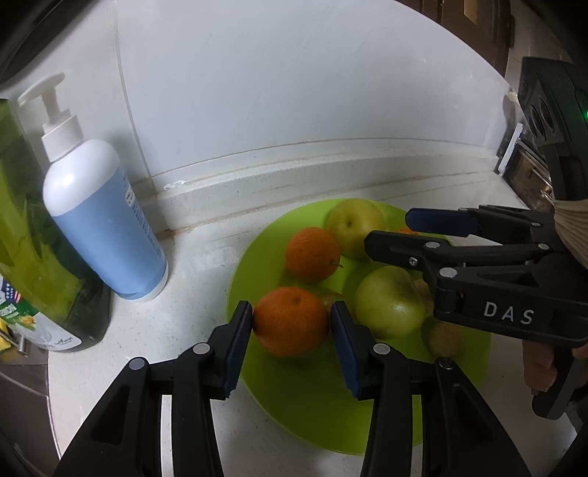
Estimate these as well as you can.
the spot at pixel x=377, y=217 observed depth = 16.2cm.
d(the spot at pixel x=377, y=217, the spot at pixel x=229, y=297) = 12.3cm.
range delta the spot at pixel x=229, y=297 minus the spot at pixel x=232, y=386 = 8.2cm.
d(the spot at pixel x=139, y=354, the spot at pixel x=383, y=222) = 22.0cm.
